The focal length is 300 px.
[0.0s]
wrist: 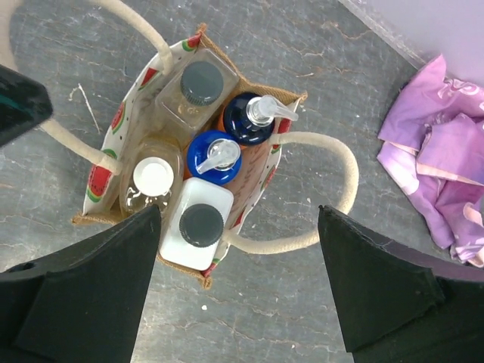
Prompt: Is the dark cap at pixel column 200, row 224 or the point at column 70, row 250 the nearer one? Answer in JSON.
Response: {"result": "point at column 70, row 250"}

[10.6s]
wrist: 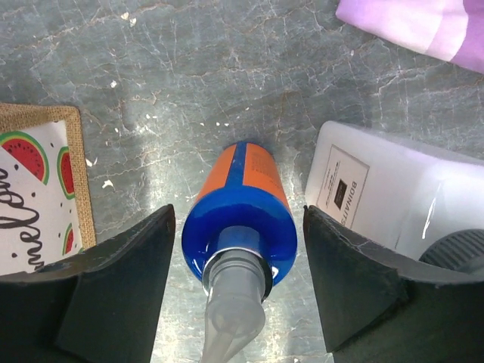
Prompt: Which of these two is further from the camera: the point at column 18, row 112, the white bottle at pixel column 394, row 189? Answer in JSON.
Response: {"result": "point at column 18, row 112"}

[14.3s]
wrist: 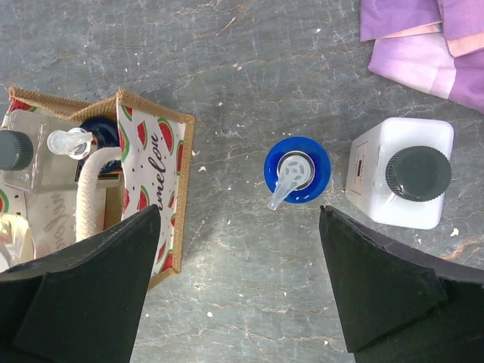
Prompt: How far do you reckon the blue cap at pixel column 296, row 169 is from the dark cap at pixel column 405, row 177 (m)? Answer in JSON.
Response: {"result_m": 0.067}

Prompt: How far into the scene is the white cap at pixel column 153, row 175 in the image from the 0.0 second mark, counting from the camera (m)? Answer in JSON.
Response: {"result_m": 0.220}

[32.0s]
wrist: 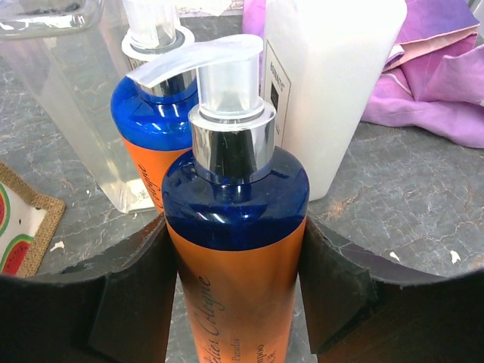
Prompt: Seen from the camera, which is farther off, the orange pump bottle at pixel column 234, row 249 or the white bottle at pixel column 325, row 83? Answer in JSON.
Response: {"result": "white bottle"}

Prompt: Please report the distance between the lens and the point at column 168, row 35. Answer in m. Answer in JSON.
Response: {"result_m": 0.105}

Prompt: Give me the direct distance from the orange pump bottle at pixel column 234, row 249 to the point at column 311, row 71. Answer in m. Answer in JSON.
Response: {"result_m": 0.096}

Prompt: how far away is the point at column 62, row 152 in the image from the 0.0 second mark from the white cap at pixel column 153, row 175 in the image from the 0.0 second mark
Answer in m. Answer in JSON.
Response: {"result_m": 0.220}

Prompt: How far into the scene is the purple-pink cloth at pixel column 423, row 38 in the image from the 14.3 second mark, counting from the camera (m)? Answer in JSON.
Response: {"result_m": 0.322}

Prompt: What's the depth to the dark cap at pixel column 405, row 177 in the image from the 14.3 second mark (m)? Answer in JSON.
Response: {"result_m": 0.183}

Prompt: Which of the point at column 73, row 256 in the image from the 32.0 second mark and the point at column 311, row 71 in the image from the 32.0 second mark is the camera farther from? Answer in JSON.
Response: {"result": "point at column 73, row 256 in the image from the 32.0 second mark"}

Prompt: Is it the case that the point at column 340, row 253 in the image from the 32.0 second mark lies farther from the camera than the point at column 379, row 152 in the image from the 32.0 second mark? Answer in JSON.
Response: {"result": false}

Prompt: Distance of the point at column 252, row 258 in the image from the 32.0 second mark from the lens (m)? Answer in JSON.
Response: {"result_m": 0.097}

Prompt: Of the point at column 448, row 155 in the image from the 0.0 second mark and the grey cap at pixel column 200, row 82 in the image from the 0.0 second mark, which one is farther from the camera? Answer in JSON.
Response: {"result": "point at column 448, row 155 in the image from the 0.0 second mark"}

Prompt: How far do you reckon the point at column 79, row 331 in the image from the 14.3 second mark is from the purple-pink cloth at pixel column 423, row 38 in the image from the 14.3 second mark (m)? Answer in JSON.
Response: {"result_m": 0.399}

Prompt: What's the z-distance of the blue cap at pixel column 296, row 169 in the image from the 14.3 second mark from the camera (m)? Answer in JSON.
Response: {"result_m": 0.200}

